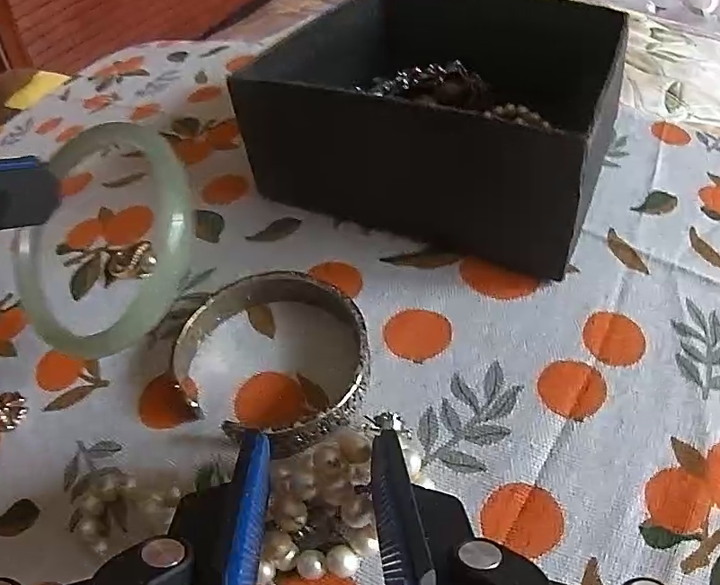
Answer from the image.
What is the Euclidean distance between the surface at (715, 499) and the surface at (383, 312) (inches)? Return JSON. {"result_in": 4.6}
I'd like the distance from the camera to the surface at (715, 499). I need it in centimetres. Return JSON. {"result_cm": 12.0}
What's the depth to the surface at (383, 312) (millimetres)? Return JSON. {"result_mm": 178}
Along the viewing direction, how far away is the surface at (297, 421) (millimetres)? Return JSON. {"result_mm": 153}
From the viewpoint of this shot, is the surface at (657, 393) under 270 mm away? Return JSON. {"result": true}
